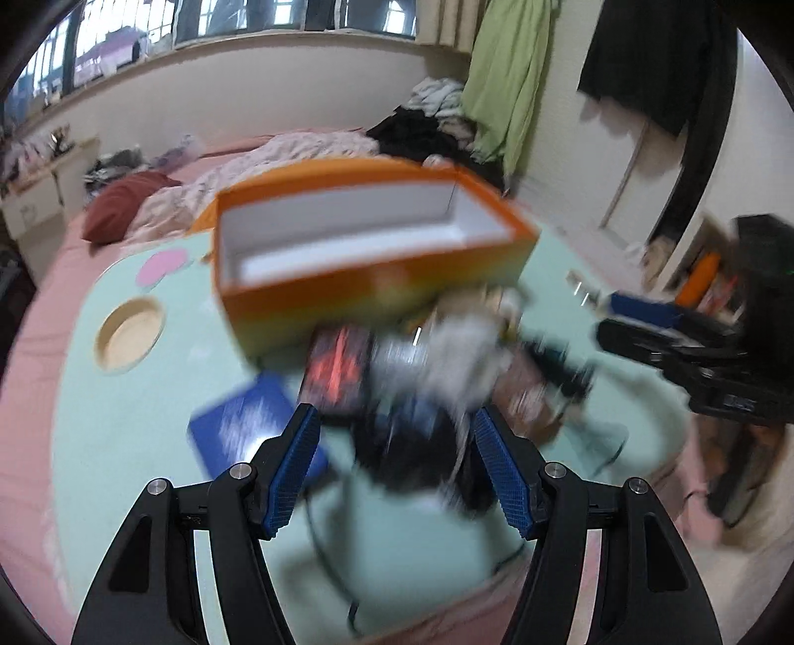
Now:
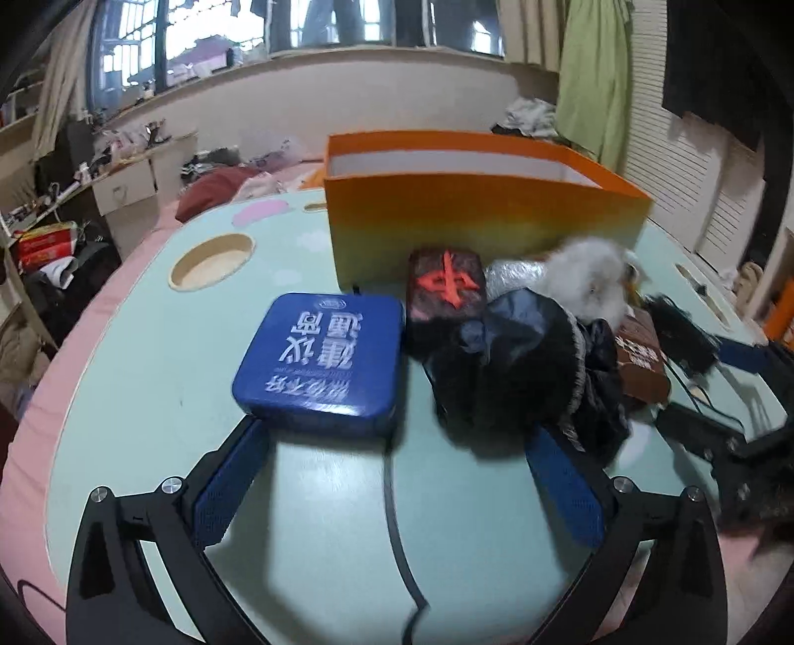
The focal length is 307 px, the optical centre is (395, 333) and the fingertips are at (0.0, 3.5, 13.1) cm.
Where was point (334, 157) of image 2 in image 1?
[224, 214]
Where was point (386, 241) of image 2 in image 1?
[285, 323]
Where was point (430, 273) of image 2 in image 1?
[322, 361]
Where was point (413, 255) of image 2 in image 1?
[314, 332]
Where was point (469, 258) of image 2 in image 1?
[361, 337]
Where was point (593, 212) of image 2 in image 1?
[479, 262]
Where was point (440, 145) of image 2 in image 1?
[327, 186]
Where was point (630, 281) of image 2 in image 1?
[507, 331]
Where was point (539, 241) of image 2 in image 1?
[430, 295]
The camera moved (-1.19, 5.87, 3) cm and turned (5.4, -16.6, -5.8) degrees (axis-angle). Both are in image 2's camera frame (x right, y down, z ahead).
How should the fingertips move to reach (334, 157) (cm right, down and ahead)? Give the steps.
Same point in image 1: (224, 214)
Lens distortion: large, but it has little effect on this depth
Corrected for the turn = (224, 214) rotated by (-5.4, 16.6, 5.8) degrees = (339, 246)
Disparity in y = 246 - 157 = 89 px
Pixels from centre = 246 - 333 = -87 px
Depth = (focal length * move down - pixels from centre * move ahead) / disparity = (307 * 5.87 - (-87) * 3) / 89 = (1802.09 - (-261)) / 89 = 2063.09 / 89 = 23.2 cm
Right of the camera ~ -5.3 cm
Down from the camera ~ -15.4 cm
From the fingertips = (right, down, depth) - fingertips = (-5.3, -15.4, 23.2) - (0.0, 3.5, 13.1) = (-5.3, -18.9, 10.1) cm
Between the fingers? no
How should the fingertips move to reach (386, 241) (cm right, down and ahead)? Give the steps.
Same point in image 1: (285, 323)
Lens distortion: small
Corrected for the turn = (285, 323) rotated by (-5.4, 16.6, 5.8) degrees = (378, 346)
Disparity in y = 346 - 241 = 105 px
Pixels from centre = 346 - 333 = 13 px
Depth = (focal length * move down - pixels from centre * move ahead) / disparity = (307 * 5.87 - 13 * 3) / 105 = (1802.09 - 39) / 105 = 1763.09 / 105 = 16.8 cm
Right of the camera ~ -0.5 cm
Down from the camera ~ -5.2 cm
From the fingertips = (right, down, depth) - fingertips = (-0.5, -5.2, 16.8) - (0.0, 3.5, 13.1) = (-0.5, -8.7, 3.7) cm
Between the fingers? no
